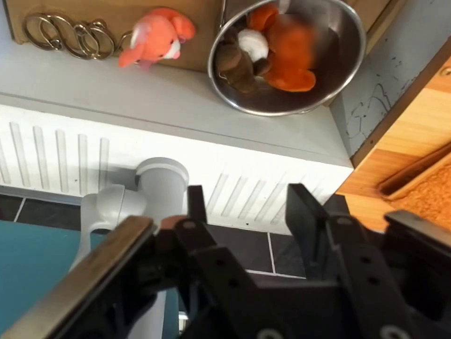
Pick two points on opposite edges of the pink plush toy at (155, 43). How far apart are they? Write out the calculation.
Physical size ≈ 4.4 cm
Edges: (133, 27), (176, 58)
Size in pixels = √((176 − 133)² + (58 − 27)²) = 53 px
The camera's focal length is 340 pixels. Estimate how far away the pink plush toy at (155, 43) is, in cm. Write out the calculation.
Distance from the camera = focal length × physical size ÷ size in pixels = 340 × 4.4 ÷ 53 = 28.2 cm
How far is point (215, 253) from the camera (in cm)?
10.0
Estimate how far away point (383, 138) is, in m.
0.271
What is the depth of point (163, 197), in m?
0.277
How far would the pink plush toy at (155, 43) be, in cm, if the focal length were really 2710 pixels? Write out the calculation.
Distance from the camera = focal length × physical size ÷ size in pixels = 2710 × 4.4 ÷ 53 = 225.0 cm
